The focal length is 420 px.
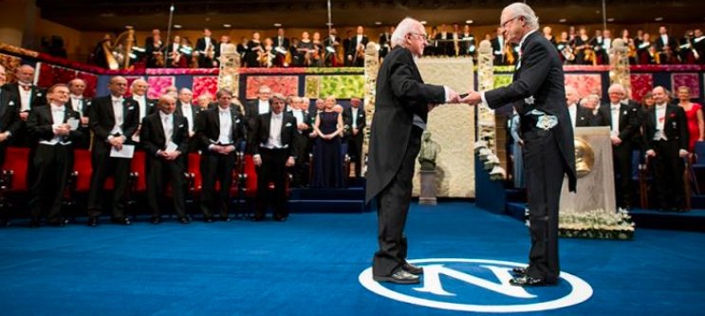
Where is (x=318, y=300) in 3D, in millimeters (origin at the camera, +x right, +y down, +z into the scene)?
(-146, 610, 1795)

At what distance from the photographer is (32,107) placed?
4672 millimetres

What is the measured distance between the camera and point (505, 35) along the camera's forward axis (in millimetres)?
2354

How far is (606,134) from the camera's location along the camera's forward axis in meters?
4.01

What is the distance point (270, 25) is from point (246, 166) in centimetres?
1203

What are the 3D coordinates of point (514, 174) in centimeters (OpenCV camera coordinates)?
(246, 24, 634)

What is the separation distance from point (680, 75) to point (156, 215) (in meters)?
13.0

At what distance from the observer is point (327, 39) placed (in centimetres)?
1325

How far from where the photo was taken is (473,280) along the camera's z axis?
2178mm

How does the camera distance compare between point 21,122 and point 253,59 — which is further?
point 253,59

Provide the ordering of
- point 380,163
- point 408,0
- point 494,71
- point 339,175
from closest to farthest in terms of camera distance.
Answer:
point 380,163, point 339,175, point 494,71, point 408,0

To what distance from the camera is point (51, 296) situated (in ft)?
5.90

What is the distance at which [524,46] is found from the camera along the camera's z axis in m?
2.20

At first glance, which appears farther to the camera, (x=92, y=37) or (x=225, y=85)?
(x=92, y=37)

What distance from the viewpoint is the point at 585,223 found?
3.84m

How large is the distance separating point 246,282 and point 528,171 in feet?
5.14

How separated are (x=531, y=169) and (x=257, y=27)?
16553 mm

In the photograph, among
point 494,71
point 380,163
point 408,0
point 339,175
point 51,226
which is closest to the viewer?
point 380,163

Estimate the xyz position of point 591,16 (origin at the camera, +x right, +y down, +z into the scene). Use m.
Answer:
(8.64, -5.11, 15.13)

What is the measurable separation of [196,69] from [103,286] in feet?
36.8

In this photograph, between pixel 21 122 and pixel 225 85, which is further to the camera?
pixel 225 85

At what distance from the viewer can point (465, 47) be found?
36.2 feet

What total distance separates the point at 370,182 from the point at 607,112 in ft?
14.9
